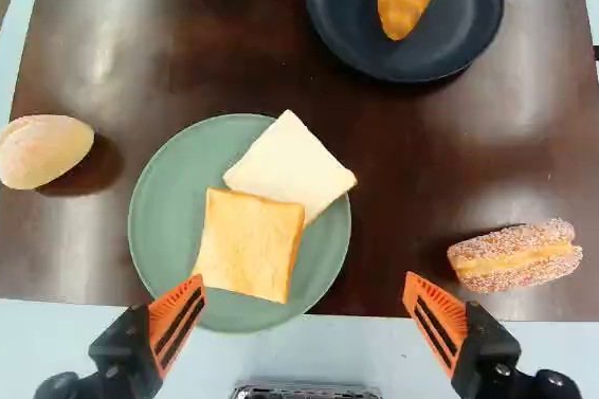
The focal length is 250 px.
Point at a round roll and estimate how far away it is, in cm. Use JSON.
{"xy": [43, 150], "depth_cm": 26.5}
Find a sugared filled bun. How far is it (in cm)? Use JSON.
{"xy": [516, 256], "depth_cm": 24.8}
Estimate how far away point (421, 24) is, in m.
0.320
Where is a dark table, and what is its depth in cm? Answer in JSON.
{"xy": [242, 71], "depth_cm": 32.5}
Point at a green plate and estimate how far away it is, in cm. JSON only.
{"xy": [162, 220], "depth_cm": 29.3}
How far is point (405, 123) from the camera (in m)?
0.313
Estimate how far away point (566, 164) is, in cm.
30.4
